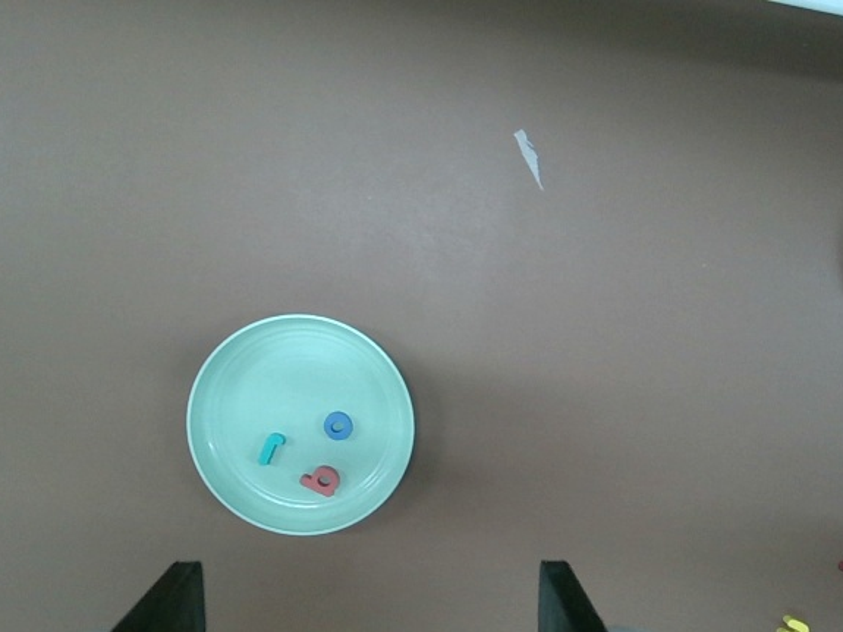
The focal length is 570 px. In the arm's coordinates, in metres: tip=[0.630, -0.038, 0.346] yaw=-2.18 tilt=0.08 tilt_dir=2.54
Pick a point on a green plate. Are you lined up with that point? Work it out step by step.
Green plate: at (289, 370)
Where the gripper would land: (396, 369)
Error right in the image ≈ -0.096 m
Error up in the image ≈ -0.002 m
Image right, in the arm's axes = (cos(yaw), sin(yaw)) = (cos(-2.18), sin(-2.18)) = (-0.572, -0.820)
Image up, in the arm's axes = (-sin(yaw), cos(yaw)) = (0.820, -0.572)
Move = error right × image right + error up × image up = -0.096 × (-0.572, -0.820) + (-0.002) × (0.820, -0.572) = (0.053, 0.080) m
Goal = tip + move = (0.630, -0.038) + (0.053, 0.080) = (0.683, 0.042) m
Length of the move = √(0.053² + 0.080²) = 0.096 m
Lined up (within 0.02 m)? 0.096 ≥ 0.02, so no
